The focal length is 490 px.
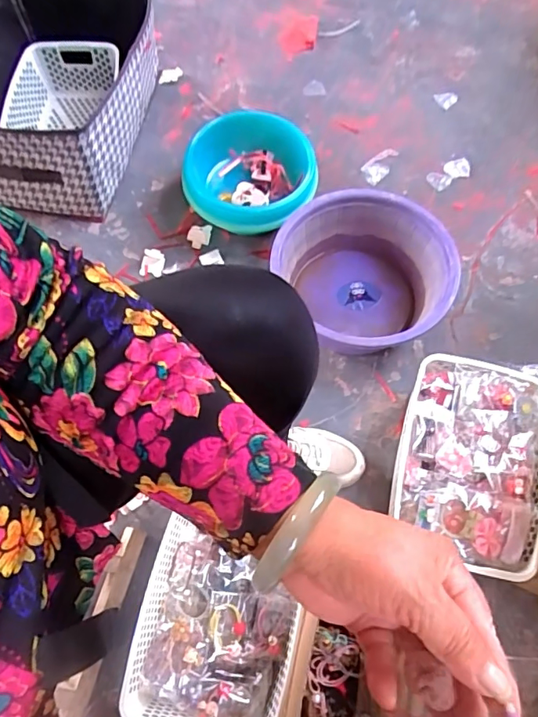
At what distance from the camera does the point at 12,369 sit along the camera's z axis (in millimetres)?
279

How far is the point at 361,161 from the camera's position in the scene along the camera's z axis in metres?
1.07

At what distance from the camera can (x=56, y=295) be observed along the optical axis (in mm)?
283

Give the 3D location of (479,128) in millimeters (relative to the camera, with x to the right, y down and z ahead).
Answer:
(448, -485, 1156)

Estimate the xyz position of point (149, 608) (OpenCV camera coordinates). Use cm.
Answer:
(-16.4, 34.3, 63.0)

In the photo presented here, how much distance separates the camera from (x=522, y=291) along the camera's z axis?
3.060ft

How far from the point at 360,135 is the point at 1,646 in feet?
3.61

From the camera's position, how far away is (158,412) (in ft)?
0.87

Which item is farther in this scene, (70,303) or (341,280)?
(341,280)

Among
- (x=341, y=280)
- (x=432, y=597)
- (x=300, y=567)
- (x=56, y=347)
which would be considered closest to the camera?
(x=432, y=597)

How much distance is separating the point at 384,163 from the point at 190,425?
3.079ft

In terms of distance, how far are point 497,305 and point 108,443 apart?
827mm

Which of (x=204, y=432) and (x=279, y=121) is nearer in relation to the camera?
(x=204, y=432)

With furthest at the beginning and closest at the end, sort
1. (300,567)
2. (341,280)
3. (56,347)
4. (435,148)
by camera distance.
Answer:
1. (435,148)
2. (341,280)
3. (56,347)
4. (300,567)

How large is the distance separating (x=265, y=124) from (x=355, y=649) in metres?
0.87

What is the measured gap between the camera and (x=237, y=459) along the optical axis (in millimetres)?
254

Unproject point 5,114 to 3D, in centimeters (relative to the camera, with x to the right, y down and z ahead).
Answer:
(-56.5, -50.7, 107.8)

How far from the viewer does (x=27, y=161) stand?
91.2 cm

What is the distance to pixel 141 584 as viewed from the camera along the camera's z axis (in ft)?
2.27

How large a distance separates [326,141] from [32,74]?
2.142 feet

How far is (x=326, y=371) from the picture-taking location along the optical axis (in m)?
0.86

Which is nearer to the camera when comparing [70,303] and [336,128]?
[70,303]

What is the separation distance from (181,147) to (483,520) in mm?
903
